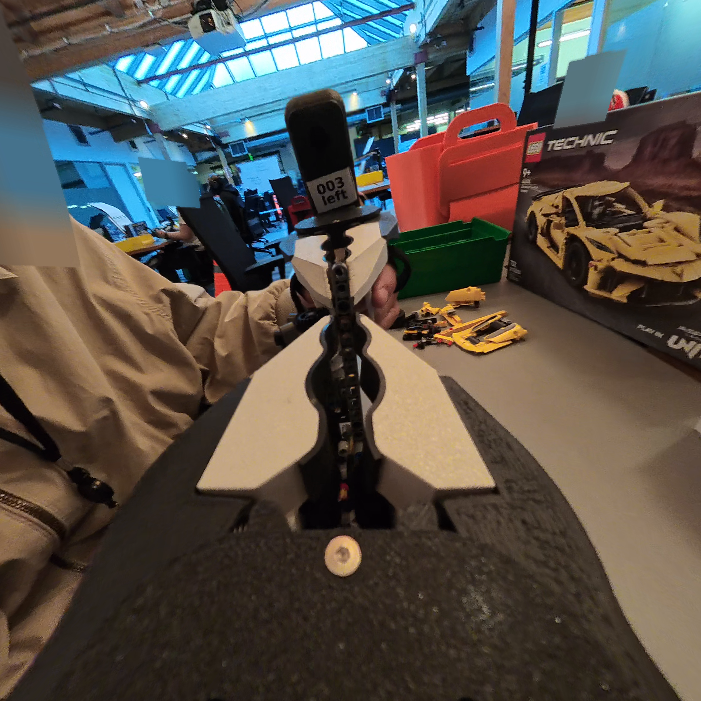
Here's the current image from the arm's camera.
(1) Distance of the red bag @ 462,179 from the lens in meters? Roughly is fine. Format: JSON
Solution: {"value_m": 0.7}
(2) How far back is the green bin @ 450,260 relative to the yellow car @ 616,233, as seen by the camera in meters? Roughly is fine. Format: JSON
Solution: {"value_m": 0.2}
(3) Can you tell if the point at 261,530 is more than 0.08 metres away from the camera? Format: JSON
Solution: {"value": false}
